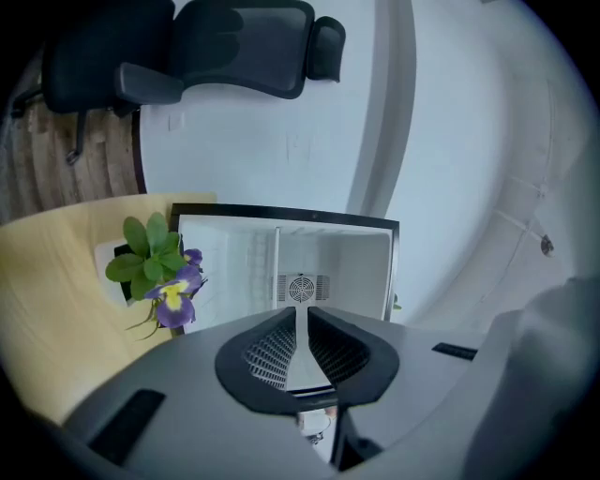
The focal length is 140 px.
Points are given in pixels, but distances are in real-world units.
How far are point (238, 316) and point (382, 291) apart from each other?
420 millimetres

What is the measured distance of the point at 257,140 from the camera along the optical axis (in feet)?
1.76

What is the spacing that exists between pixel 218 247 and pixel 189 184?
52.3 cm

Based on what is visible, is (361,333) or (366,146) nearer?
(361,333)

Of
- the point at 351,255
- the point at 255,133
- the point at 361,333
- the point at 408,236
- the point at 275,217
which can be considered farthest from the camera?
the point at 408,236

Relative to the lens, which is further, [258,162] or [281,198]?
[281,198]

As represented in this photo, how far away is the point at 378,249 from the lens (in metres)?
0.29

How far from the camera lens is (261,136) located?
0.53 m

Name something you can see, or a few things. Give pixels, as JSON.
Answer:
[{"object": "shelf", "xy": [277, 263]}]

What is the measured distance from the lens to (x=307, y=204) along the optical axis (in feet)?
2.35

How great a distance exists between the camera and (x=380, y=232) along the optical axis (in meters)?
0.27

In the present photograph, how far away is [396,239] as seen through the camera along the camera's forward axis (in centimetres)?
26.8

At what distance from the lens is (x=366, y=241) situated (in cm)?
33.1

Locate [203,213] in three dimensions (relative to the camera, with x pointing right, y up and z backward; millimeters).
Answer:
(-157, 42, -202)

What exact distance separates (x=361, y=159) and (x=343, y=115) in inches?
8.97

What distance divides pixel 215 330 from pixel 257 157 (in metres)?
0.68

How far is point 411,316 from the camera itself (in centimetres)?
142.7

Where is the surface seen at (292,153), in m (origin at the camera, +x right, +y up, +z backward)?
(-0.039, 0.392, -0.584)
